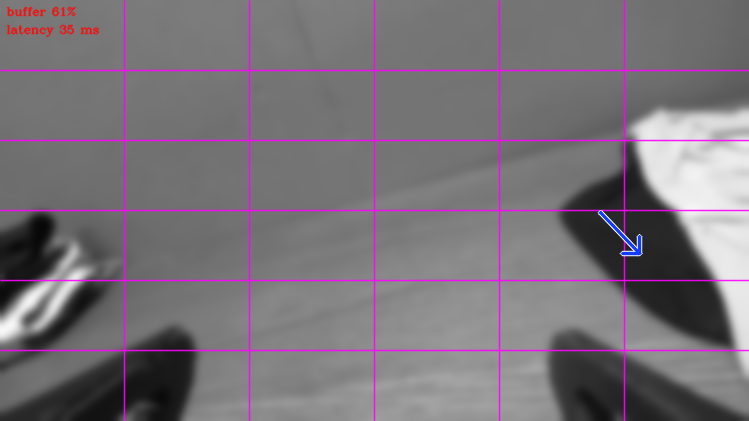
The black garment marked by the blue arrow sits 13 inches from the camera.
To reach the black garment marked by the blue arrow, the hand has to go right.
